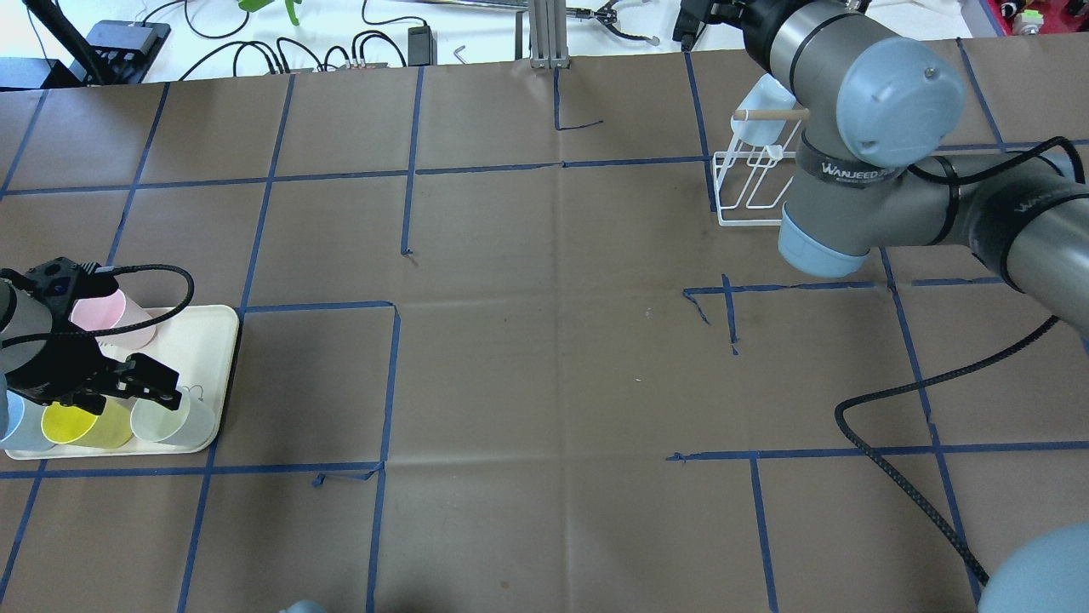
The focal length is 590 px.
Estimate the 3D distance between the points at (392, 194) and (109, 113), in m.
0.590
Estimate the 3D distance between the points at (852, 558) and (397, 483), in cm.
57.6
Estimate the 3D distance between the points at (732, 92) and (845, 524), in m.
0.705
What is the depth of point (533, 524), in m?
0.755
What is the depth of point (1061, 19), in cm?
113.0
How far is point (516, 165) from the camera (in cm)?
99.0
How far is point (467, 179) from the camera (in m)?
0.980
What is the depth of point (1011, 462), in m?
0.757
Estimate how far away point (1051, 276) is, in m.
0.389
